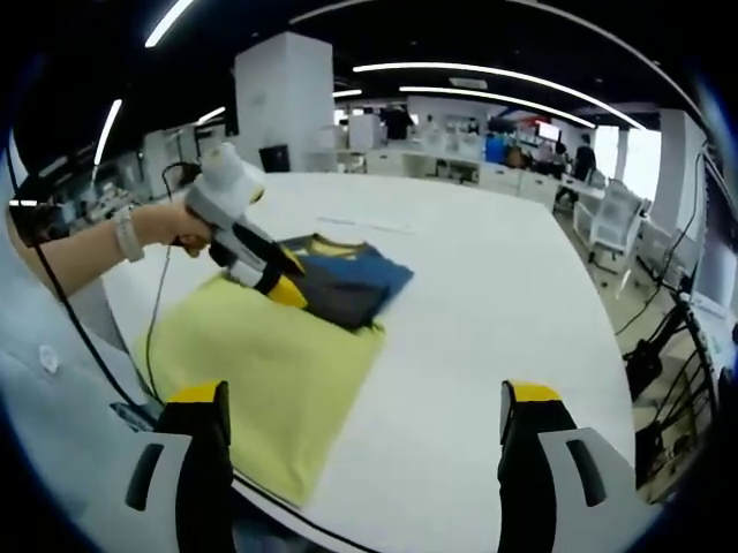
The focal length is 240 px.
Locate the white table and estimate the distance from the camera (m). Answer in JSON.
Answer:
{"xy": [496, 300], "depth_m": 0.358}

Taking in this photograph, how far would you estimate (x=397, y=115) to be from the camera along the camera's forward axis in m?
3.559

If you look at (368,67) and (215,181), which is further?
(368,67)

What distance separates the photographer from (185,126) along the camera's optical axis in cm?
439.9

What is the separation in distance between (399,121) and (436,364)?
438.0 cm

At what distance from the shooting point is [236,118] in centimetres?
263.1

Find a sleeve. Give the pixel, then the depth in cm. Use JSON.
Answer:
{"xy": [326, 272], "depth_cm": 42.8}

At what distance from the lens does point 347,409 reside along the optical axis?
8.89 inches

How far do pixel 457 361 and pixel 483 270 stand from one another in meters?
0.230

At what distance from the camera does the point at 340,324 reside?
32.9cm

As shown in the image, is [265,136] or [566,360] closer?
[566,360]

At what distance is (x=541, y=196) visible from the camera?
1749 millimetres

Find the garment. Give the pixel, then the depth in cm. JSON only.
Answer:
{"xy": [346, 282], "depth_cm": 39.7}

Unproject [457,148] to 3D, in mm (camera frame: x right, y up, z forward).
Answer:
(923, 1292, 2056)

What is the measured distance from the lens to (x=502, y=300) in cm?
35.7

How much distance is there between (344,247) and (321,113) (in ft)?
10.713

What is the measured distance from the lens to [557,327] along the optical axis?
291 millimetres

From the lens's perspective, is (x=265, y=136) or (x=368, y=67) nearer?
(x=265, y=136)

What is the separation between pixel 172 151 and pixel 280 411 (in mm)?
7494

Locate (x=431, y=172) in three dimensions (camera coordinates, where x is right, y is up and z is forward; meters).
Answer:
(1.310, 2.051, 4.299)
